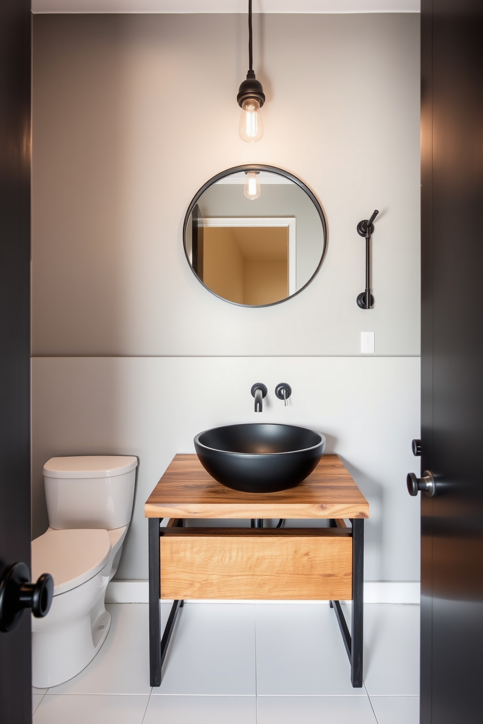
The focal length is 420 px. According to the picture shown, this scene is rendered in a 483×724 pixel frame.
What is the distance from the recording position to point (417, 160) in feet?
5.84

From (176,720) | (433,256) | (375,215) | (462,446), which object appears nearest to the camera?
(462,446)

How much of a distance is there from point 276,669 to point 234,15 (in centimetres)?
251

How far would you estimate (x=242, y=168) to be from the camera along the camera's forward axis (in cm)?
175

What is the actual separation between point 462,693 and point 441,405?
1.60 feet

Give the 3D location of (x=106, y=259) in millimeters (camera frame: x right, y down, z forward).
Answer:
(-574, -437, 1804)

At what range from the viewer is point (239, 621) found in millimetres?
1692

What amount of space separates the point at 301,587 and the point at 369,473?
0.63m

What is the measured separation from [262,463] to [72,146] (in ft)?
5.02

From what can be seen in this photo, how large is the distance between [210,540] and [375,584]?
0.91 meters

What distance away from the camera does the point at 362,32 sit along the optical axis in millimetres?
1758

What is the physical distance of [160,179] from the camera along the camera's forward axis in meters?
1.79

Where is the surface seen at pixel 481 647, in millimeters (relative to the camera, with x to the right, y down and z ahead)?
(366, 436, 646)

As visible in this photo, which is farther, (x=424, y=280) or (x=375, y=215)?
(x=375, y=215)

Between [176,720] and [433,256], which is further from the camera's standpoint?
[176,720]

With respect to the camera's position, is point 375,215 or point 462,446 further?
point 375,215

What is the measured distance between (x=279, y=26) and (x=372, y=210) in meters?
0.85

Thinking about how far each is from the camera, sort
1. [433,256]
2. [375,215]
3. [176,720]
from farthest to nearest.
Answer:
[375,215] > [176,720] > [433,256]

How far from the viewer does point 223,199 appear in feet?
5.82

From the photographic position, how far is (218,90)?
1.77 m

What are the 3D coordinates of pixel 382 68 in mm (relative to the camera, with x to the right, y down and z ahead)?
(591, -1226, 1767)

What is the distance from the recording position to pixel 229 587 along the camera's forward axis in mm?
1350

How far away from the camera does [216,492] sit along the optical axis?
1.39 m
